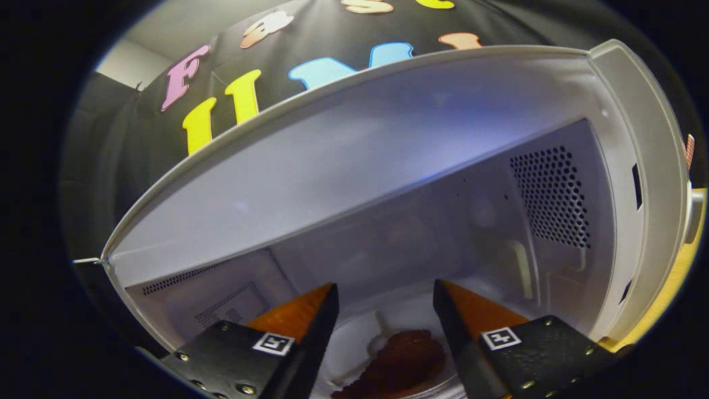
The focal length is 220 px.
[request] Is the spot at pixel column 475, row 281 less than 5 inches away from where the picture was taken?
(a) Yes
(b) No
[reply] b
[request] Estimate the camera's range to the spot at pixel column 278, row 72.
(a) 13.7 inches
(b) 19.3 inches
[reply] b
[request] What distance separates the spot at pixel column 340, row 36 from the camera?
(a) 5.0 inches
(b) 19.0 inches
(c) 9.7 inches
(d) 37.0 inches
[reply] b
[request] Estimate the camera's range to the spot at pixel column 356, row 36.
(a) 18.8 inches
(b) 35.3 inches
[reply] a
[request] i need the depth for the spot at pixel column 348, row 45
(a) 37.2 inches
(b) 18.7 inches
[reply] b
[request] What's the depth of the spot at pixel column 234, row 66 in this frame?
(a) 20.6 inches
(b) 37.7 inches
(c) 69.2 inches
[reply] a
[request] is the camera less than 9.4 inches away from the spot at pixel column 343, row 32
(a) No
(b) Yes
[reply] a
